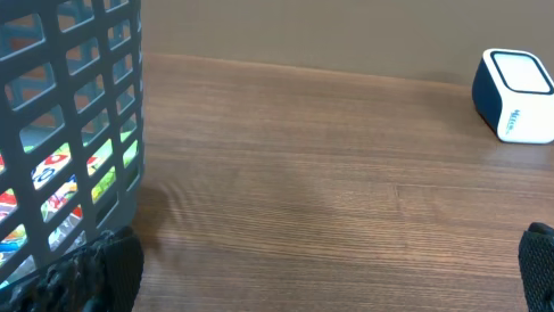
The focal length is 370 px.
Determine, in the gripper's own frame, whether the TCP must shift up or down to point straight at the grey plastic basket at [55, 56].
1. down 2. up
2.
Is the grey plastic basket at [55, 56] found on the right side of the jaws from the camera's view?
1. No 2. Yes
1.
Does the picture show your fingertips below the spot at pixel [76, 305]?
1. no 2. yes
1.
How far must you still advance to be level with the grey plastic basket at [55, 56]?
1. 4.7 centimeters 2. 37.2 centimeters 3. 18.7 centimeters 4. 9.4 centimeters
4.
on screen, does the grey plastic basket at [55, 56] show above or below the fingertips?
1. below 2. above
2.
